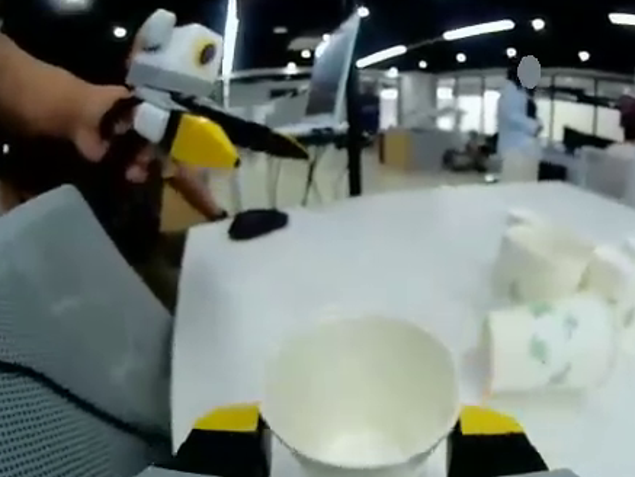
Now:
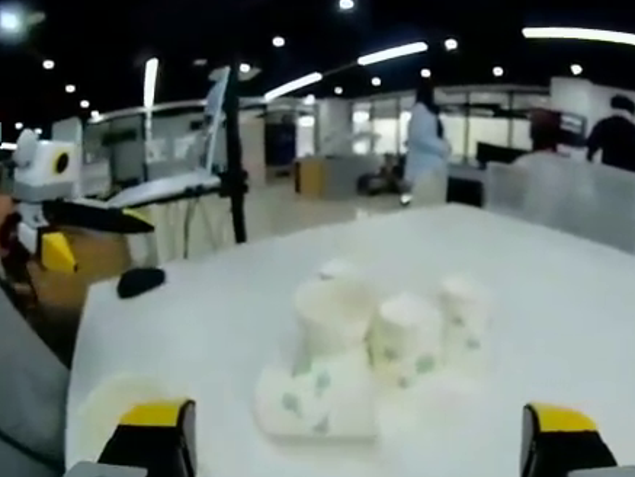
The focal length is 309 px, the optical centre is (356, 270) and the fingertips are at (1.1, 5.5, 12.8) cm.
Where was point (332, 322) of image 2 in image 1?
[556, 262]
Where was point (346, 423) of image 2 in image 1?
[580, 372]
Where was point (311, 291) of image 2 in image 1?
[518, 231]
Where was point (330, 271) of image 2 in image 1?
[520, 214]
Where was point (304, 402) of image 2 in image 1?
[551, 345]
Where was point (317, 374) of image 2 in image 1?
[563, 315]
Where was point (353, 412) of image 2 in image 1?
[591, 358]
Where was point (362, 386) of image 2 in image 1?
[604, 328]
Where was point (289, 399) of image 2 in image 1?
[536, 343]
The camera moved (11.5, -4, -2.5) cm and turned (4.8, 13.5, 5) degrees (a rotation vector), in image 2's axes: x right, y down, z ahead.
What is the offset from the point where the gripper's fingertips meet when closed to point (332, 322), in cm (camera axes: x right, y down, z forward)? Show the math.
In image 1: (556, 262)
Lens distortion: too large to triangulate
Estimated depth ≈ 23.8 cm
Right of the camera = (x - centre x) × depth / focal length = (332 - 356) × 23.8 / 309 = -1.8 cm
Down from the camera = (y - centre y) × depth / focal length = (322 - 270) × 23.8 / 309 = 4.0 cm
Offset = (right, down, depth) - fingertips = (-1.8, 4.0, 23.8) - (1.1, 5.5, 12.8) = (-2.9, -1.5, 11.0) cm
Would the fingertips close on that exact spot? no
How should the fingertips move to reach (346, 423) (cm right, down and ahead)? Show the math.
In image 1: (580, 372)
Lens distortion: too large to triangulate
Estimated depth ≈ 19.2 cm
Right of the camera ≈ -0.7 cm
Down from the camera ≈ 10.5 cm
Offset = (right, down, depth) - fingertips = (-0.7, 10.5, 19.2) - (1.1, 5.5, 12.8) = (-1.8, 5.0, 6.4) cm
Would the fingertips close on that exact spot? no
